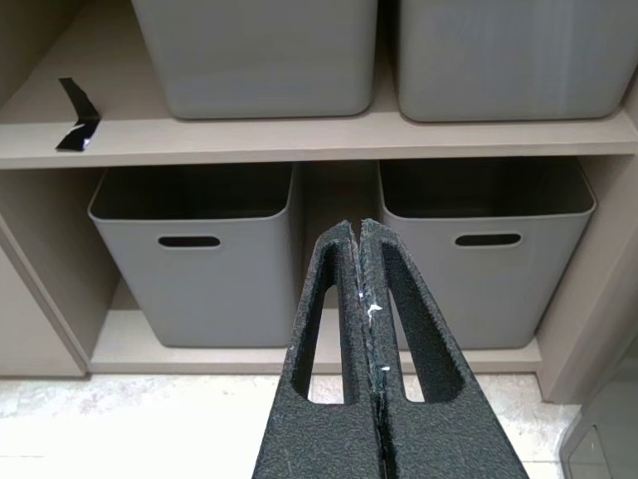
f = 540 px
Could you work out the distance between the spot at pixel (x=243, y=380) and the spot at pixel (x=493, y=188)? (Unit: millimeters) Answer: 553
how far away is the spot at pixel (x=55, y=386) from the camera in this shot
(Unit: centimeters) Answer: 90.7
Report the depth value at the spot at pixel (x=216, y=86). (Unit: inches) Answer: 23.6
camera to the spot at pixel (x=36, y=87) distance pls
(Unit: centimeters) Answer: 70.8
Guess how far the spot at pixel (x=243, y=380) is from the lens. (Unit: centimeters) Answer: 91.7
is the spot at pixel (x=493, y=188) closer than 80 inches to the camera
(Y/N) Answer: Y
